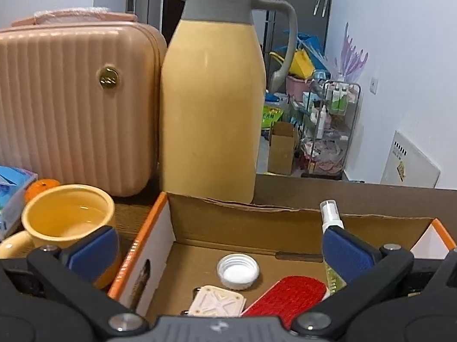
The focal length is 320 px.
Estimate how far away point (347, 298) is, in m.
0.068
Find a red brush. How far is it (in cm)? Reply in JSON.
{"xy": [295, 294], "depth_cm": 25.8}
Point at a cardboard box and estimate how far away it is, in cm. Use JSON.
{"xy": [173, 257], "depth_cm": 34.6}
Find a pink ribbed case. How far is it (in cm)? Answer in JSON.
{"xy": [41, 112], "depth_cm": 37.6}
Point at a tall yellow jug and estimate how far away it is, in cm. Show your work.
Position in the image: (213, 71)
Edge pixels: (161, 76), (264, 91)
Size in the image = √((264 − 161)² + (91 − 76)²) = 104 px
Physical size ≈ 12.9 cm
Distance = focal length × physical size / size in the image = 320 × 12.9 / 104 = 39.7 cm
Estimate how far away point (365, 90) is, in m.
1.793
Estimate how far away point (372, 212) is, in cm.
46.0
